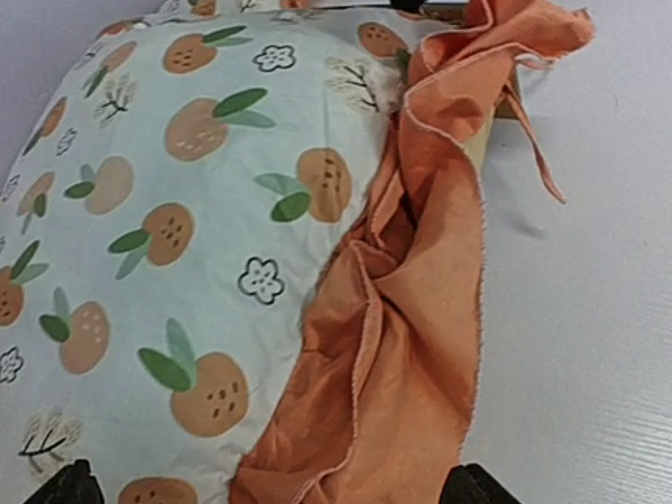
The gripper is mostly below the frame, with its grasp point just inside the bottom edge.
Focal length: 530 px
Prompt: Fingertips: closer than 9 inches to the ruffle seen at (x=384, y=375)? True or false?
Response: true

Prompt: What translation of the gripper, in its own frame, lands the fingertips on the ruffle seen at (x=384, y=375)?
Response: 1.9 inches to the right, then 2.7 inches down, then 4.4 inches forward

